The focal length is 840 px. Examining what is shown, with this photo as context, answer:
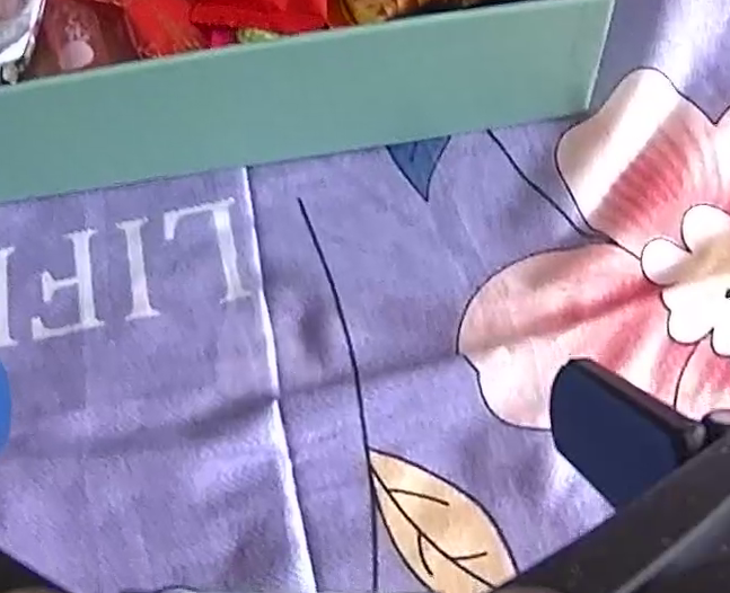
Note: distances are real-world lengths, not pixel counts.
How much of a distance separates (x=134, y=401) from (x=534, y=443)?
116 mm

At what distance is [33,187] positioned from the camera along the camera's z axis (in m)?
0.27

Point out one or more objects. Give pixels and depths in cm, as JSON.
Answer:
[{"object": "snacks", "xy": [161, 8], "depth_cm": 27.8}]

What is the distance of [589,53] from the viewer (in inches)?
9.94

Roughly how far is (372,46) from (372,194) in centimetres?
5.5

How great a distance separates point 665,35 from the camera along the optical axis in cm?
29.1

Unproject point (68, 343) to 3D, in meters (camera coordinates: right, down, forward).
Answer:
(-0.092, 0.016, 0.251)

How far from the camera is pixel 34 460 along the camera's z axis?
232mm

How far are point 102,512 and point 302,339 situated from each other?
7.8cm

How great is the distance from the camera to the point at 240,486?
0.23 m

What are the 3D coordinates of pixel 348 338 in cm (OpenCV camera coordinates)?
(-0.5, 1.3, 24.9)

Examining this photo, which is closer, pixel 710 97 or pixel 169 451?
pixel 169 451

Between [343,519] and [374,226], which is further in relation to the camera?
[374,226]

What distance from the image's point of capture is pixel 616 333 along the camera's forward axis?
0.24 metres

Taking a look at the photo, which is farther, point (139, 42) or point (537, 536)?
point (139, 42)

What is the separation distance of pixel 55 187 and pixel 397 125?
0.387 feet

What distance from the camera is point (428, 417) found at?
9.28 inches

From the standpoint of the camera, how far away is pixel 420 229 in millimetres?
266
